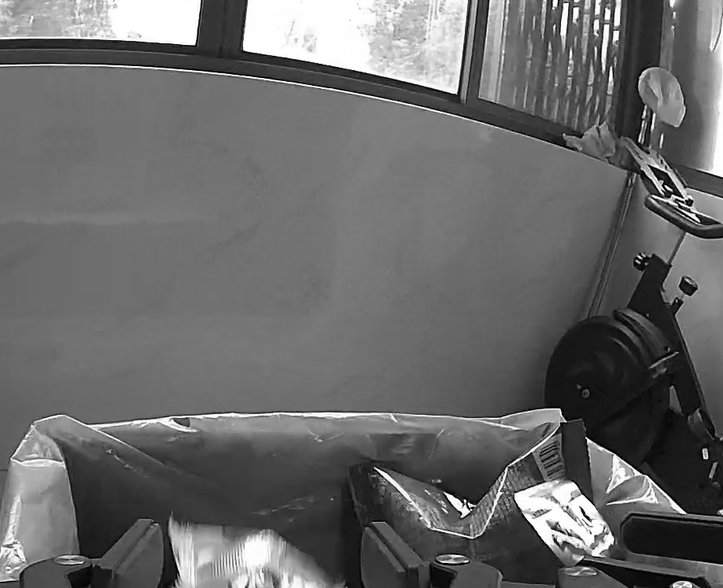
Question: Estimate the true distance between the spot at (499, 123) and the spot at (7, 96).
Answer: 1.30 meters

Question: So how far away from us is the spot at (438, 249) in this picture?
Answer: 1.60 meters

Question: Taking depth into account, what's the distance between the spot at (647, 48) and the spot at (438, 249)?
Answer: 1.20 meters

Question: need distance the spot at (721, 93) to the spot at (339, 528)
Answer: 2.02 meters

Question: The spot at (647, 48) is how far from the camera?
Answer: 1.86 meters

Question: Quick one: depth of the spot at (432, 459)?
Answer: 0.31 meters

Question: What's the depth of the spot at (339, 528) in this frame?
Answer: 0.29 meters

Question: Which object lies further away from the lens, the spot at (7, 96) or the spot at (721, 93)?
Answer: the spot at (721, 93)

